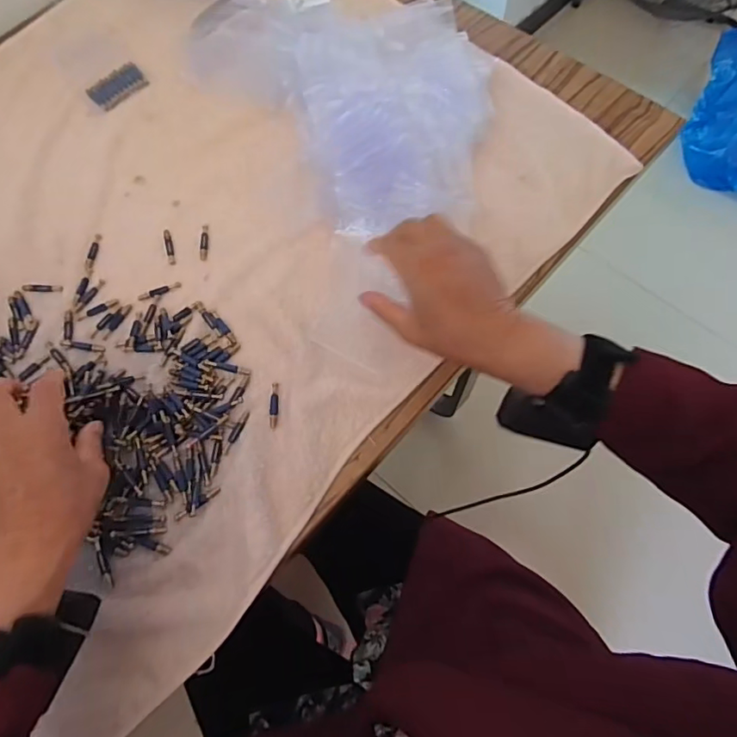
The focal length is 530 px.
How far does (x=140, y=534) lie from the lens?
415 millimetres

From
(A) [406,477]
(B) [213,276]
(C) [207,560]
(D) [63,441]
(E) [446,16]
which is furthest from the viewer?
(A) [406,477]

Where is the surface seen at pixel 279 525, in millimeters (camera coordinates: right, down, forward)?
(-70, 123, 417)

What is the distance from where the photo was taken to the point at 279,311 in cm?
48.7

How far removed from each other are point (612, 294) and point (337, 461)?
1.238 metres

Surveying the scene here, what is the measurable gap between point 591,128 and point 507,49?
157 millimetres

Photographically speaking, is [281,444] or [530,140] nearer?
[281,444]

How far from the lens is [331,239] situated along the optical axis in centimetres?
50.4

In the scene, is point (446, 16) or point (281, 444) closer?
point (281, 444)

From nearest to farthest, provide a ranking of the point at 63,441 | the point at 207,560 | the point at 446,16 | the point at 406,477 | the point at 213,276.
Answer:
the point at 63,441 → the point at 207,560 → the point at 213,276 → the point at 446,16 → the point at 406,477

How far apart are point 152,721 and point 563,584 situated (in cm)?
99.9

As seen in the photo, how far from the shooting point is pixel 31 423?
0.355 metres

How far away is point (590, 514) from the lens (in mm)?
1230

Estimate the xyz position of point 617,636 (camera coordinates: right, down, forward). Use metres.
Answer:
(0.561, 0.604, 1.204)

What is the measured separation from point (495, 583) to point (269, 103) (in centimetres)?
55.9

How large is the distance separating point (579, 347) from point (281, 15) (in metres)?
0.509

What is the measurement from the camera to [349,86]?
508mm

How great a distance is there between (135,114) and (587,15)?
181.8 cm

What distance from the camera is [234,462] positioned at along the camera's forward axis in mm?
433

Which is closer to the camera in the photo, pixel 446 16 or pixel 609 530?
pixel 446 16

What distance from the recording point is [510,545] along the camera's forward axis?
1.330 metres

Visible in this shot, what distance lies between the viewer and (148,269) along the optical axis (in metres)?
0.512

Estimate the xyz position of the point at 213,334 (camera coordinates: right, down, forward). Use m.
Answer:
(-0.140, -0.031, 0.482)
